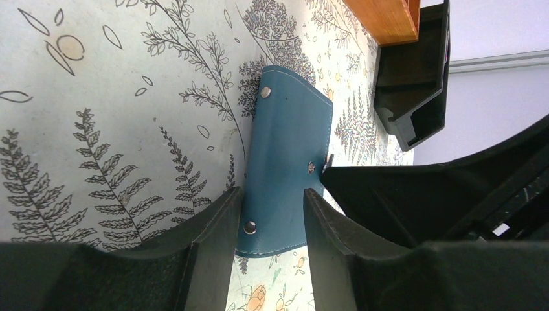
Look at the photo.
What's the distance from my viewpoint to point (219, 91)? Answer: 13.8 centimeters.
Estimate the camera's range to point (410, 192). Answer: 14.5 centimeters.
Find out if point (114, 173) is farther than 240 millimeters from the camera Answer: No.
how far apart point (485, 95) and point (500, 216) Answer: 77.9 centimeters.
